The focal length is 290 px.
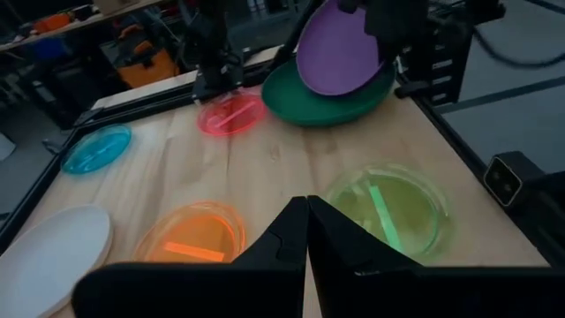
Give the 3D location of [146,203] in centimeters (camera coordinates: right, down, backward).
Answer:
(-23.2, 7.0, -47.7)

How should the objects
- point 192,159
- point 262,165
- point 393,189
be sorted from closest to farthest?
1. point 393,189
2. point 262,165
3. point 192,159

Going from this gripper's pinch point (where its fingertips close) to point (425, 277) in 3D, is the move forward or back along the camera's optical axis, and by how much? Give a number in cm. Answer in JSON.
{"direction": "back", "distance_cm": 7.4}

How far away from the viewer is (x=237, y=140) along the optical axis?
54.6 centimetres

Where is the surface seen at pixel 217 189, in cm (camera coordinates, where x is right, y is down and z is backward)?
(-10.8, 4.4, -46.1)

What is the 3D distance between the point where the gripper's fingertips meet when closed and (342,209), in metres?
0.279

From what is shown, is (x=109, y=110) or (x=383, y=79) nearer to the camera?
(x=383, y=79)

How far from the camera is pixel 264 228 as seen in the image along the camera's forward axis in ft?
1.266

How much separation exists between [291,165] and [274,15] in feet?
10.234

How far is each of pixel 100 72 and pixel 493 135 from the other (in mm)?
3073

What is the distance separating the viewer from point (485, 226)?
318 mm

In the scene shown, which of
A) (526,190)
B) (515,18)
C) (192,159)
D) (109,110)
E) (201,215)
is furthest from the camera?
(515,18)

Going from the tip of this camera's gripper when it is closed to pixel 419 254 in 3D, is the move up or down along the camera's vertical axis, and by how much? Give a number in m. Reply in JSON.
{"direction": "down", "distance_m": 0.083}

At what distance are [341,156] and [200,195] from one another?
0.762 ft

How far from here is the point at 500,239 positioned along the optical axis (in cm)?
30.4

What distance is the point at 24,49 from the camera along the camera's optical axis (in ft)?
7.667

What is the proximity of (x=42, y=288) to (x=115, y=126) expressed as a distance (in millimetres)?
397

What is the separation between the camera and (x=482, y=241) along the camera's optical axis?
1.008 feet

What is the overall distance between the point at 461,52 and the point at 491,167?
470 mm

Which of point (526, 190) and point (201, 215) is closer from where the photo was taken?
point (526, 190)

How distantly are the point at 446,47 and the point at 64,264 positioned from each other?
2.787 feet

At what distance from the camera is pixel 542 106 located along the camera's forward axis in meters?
1.482

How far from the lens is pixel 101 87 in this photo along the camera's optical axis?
2620mm

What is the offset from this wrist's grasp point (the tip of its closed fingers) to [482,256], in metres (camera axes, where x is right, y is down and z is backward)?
(0.197, 0.080, -0.187)

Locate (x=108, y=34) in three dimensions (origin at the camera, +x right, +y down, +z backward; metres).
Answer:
(-1.585, -1.150, -2.538)

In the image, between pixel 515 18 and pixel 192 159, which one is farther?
pixel 515 18

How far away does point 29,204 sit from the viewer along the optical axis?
538 mm
